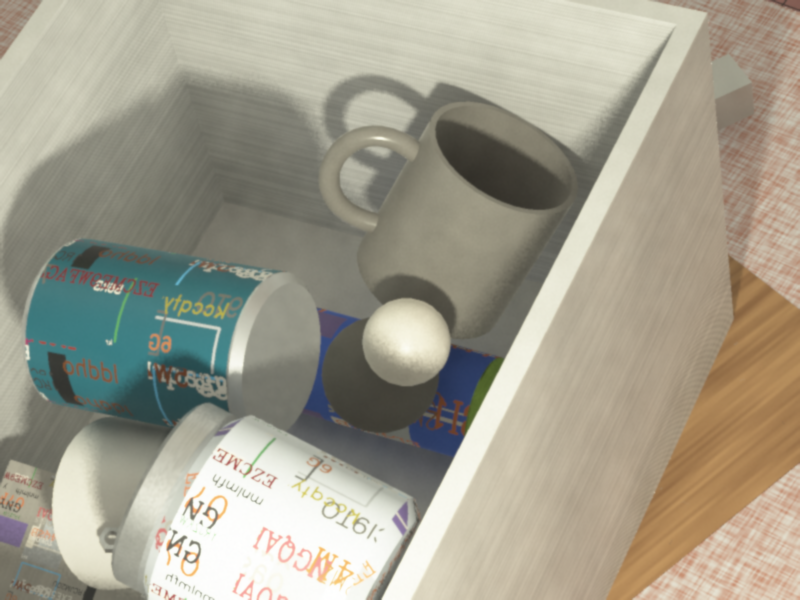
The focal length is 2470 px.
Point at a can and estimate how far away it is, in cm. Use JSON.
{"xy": [169, 335], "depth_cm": 102.2}
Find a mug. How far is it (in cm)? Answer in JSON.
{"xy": [452, 220], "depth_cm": 112.8}
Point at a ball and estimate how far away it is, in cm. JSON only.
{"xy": [406, 342], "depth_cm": 110.4}
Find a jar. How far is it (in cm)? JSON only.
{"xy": [258, 518], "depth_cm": 93.2}
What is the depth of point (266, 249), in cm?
132.5
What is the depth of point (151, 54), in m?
1.24
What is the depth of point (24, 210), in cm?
116.3
